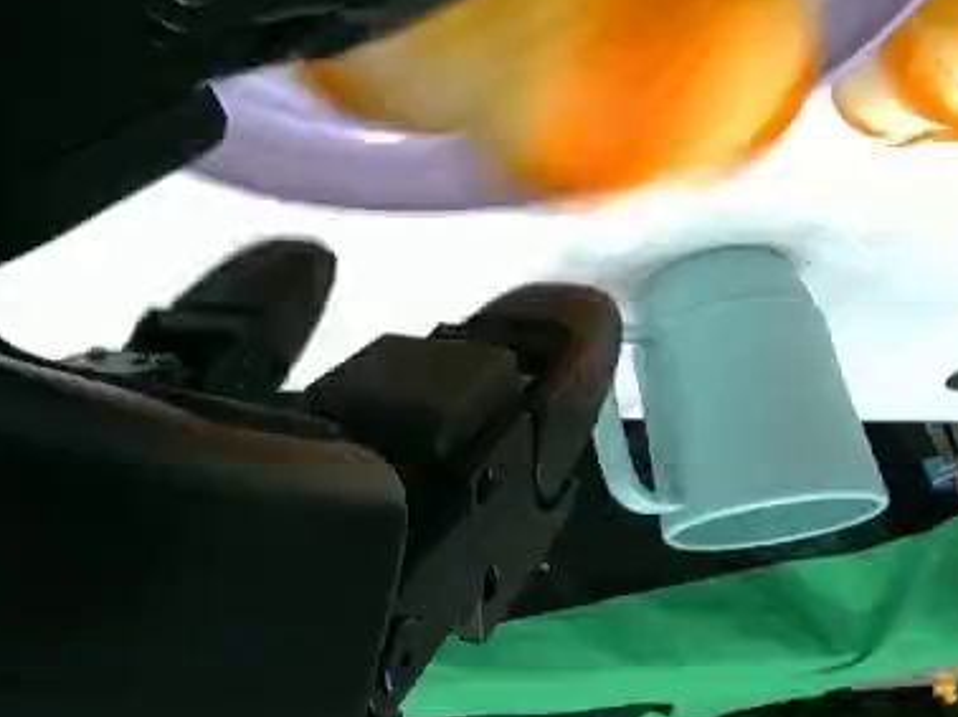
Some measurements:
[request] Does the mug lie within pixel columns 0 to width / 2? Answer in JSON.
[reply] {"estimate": "no"}
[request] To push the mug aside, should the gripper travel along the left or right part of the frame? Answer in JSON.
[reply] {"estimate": "right"}
